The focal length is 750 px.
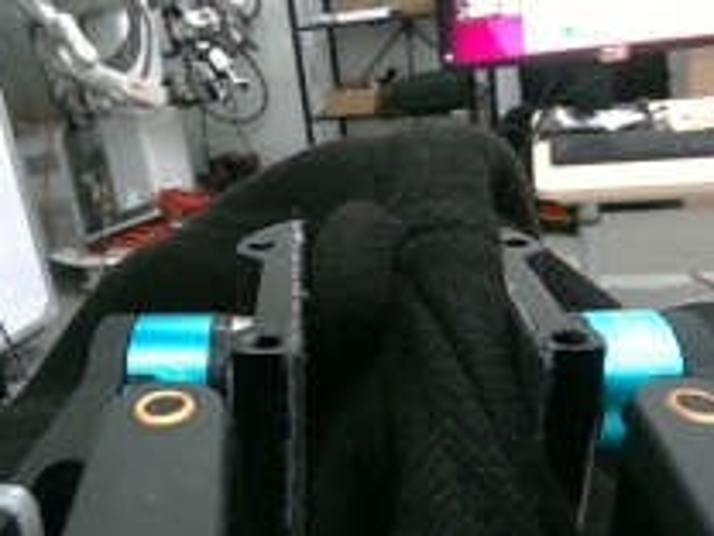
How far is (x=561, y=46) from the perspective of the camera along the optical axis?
1.537 m

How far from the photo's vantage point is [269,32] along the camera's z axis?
3198mm

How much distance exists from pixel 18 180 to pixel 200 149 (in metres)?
1.200

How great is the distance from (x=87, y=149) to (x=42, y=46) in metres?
0.465

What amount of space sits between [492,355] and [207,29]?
3087mm

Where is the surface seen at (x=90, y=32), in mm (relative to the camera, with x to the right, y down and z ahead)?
(-1002, -885, 2710)

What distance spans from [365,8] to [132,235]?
1316 millimetres

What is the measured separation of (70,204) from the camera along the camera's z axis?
9.145 feet

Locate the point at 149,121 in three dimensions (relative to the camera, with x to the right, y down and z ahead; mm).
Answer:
(-834, -584, 2917)

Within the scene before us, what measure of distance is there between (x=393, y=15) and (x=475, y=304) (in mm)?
3028

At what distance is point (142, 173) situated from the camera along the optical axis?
296.6 centimetres

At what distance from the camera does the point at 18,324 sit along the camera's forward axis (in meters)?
2.300

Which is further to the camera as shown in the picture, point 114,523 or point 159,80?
point 159,80

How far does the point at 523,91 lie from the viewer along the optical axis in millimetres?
3069

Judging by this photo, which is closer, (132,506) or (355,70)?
(132,506)

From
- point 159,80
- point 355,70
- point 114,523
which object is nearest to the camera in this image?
point 114,523

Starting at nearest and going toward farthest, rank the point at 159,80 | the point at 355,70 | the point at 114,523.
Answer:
the point at 114,523 < the point at 159,80 < the point at 355,70

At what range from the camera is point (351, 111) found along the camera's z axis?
3161mm

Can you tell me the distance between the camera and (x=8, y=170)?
7.318ft

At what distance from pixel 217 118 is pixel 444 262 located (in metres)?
3.417

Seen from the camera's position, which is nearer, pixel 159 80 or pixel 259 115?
pixel 159 80

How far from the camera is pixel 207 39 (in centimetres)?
295.6

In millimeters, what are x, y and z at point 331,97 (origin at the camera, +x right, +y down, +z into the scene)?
(-116, -732, 3192)
